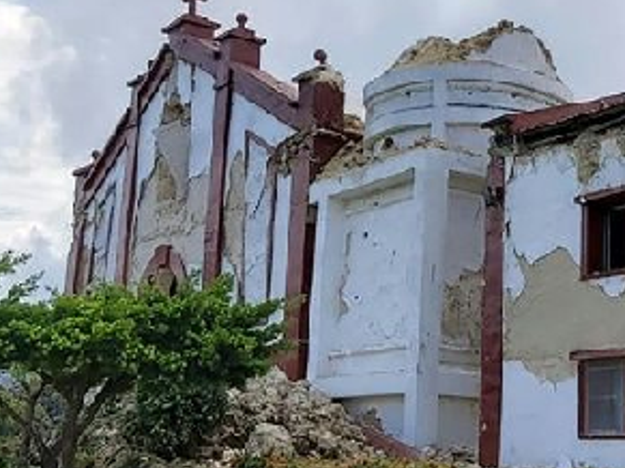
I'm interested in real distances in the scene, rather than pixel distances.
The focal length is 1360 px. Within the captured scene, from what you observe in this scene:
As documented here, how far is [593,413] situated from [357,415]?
15.2 ft

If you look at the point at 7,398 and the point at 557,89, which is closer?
the point at 7,398

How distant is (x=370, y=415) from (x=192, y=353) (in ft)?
18.3

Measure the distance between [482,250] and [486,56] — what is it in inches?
126

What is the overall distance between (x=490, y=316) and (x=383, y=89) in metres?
4.67

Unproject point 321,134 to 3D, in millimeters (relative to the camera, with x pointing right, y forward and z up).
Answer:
(139, 22209, 1634)

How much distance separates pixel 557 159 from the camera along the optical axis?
17575mm

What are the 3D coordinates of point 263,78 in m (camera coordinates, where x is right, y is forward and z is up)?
(-0.89, 24.44, 2.81)

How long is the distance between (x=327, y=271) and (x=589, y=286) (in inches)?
219

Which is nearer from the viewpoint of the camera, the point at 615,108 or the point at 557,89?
the point at 615,108

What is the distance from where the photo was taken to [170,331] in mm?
15229

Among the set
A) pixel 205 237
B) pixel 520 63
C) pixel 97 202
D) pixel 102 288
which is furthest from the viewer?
pixel 97 202

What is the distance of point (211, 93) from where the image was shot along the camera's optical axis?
26132 mm

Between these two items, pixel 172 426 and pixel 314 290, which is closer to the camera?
pixel 172 426

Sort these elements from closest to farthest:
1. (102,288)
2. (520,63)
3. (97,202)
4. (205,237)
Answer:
(102,288) < (520,63) < (205,237) < (97,202)

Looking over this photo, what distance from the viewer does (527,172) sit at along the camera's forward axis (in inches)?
709

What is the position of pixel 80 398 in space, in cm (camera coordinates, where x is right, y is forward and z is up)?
(-266, 1554, -189)

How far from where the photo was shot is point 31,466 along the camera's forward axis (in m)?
16.5

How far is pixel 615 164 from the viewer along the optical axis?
16.7 metres

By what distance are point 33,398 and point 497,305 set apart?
6.14 metres

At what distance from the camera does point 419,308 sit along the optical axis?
63.2 feet

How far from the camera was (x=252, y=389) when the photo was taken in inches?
773

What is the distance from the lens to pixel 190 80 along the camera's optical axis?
89.1 ft
